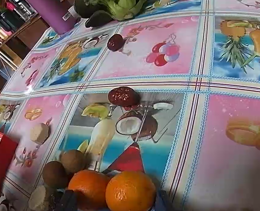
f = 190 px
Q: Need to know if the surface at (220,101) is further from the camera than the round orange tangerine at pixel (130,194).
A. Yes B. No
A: A
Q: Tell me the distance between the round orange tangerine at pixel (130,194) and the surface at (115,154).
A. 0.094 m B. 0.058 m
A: B
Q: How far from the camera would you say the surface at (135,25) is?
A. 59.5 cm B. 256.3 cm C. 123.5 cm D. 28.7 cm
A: D
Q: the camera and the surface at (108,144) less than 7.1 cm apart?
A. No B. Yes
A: A
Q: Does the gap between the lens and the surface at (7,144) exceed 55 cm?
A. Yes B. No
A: B
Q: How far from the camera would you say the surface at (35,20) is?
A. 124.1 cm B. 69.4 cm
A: A
